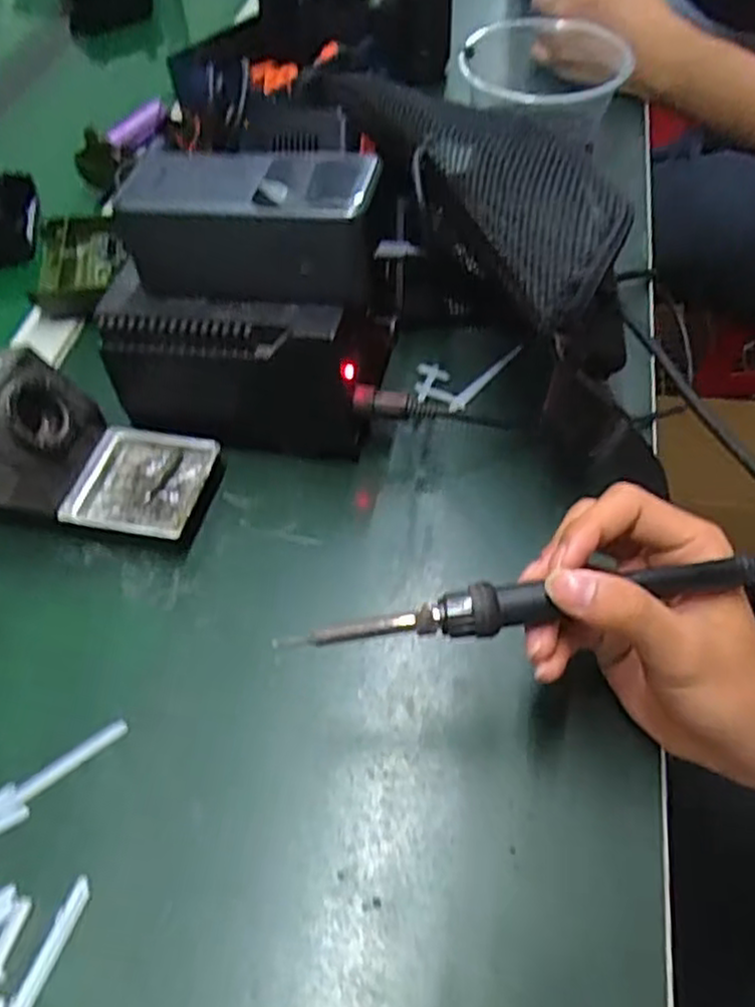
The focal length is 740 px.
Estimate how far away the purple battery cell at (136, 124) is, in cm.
58.3
